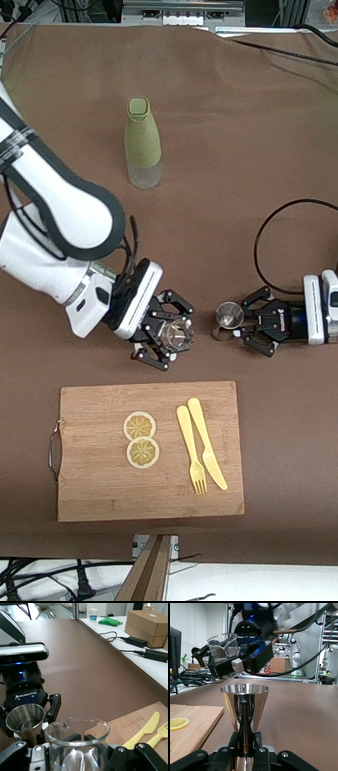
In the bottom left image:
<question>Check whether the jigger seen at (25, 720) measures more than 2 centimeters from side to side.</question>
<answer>yes</answer>
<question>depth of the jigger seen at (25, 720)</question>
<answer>7.7 inches from the camera.</answer>
